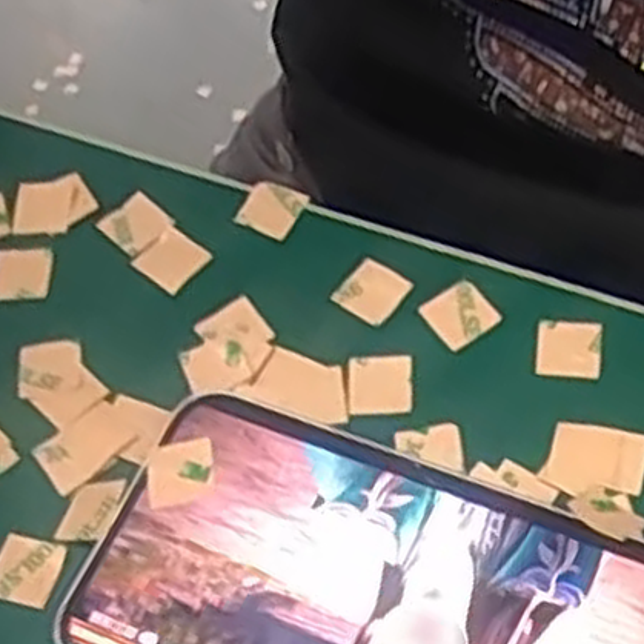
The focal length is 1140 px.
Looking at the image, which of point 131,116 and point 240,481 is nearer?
point 240,481

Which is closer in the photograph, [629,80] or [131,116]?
[629,80]

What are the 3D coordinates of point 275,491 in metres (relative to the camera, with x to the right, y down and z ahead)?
(-0.010, 0.038, 0.255)

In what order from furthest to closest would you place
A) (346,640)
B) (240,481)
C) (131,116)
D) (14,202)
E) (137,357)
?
1. (131,116)
2. (14,202)
3. (137,357)
4. (240,481)
5. (346,640)

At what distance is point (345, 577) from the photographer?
0.242 meters

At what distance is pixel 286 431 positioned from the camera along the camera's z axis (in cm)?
26.5

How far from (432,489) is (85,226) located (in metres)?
0.123

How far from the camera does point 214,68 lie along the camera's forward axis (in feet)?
4.504

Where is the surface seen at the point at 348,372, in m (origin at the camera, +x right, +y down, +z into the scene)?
(0.007, 0.013, 0.278)

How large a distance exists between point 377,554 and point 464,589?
0.068 feet

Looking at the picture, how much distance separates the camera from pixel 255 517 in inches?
9.96

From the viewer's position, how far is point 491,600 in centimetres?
23.4

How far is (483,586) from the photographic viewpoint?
23.6 cm

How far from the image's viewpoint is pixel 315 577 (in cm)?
24.3

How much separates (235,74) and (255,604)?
3.877ft

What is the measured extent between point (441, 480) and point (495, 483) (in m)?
0.014

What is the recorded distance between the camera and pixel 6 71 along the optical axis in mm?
1399

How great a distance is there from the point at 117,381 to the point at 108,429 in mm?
14

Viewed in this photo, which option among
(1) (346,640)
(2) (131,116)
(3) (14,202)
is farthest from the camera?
(2) (131,116)

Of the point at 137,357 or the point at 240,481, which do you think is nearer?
the point at 240,481

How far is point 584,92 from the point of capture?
0.289 m

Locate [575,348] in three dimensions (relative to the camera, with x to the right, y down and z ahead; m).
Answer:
(0.062, 0.006, 0.275)

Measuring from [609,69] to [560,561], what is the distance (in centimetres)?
12.2
